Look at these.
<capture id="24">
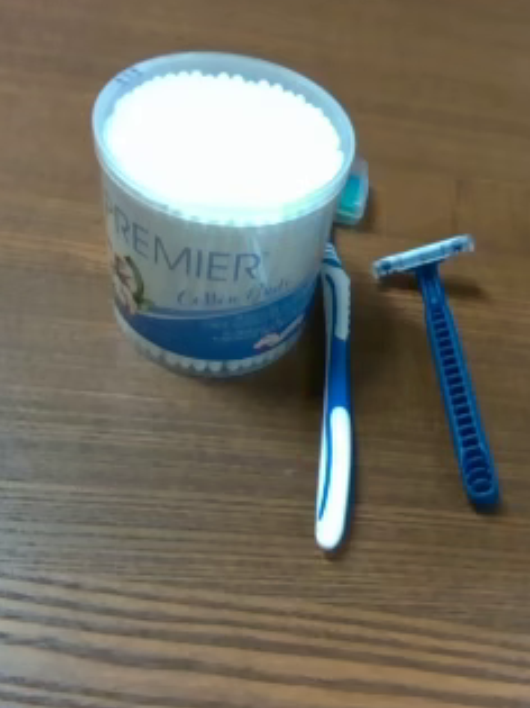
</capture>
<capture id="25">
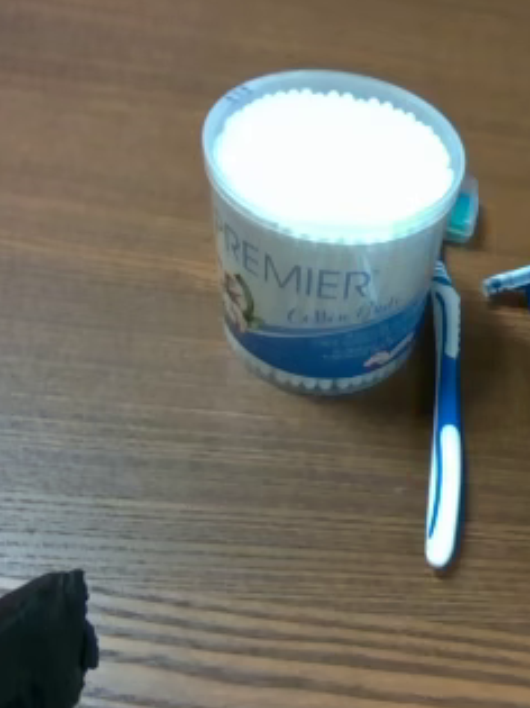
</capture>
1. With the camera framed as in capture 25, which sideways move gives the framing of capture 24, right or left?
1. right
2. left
1. right
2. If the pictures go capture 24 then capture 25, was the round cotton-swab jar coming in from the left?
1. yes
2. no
1. yes
